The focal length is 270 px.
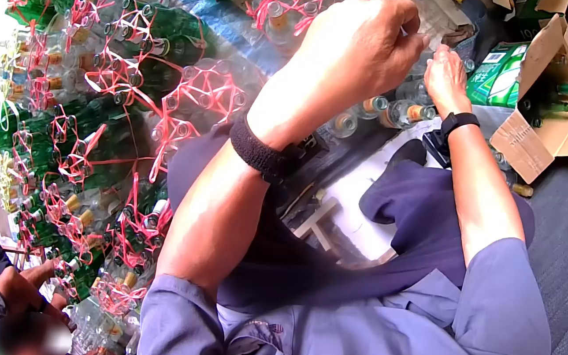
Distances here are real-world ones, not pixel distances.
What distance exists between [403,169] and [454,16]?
484 mm

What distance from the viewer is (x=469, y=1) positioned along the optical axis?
1.803 ft

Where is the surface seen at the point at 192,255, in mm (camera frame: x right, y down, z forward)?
(-86, 71, 232)

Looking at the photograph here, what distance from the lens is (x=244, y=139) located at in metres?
0.195

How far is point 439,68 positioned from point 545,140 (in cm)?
41.9

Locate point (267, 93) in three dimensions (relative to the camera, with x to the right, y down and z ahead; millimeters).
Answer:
(-14, -63, 199)

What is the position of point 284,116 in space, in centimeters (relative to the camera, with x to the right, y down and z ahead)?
(0.0, -4.1, 18.2)

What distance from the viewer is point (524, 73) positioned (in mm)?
336

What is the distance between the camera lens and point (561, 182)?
1.397 ft

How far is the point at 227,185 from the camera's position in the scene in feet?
0.692

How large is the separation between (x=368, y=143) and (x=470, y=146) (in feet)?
1.330

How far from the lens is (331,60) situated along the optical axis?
16.8cm

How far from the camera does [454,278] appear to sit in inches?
12.25

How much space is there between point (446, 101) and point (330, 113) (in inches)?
10.79

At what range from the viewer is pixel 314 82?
0.172 metres

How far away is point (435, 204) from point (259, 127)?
0.340m

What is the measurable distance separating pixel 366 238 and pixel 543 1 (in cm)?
92.2

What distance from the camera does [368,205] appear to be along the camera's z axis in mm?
692
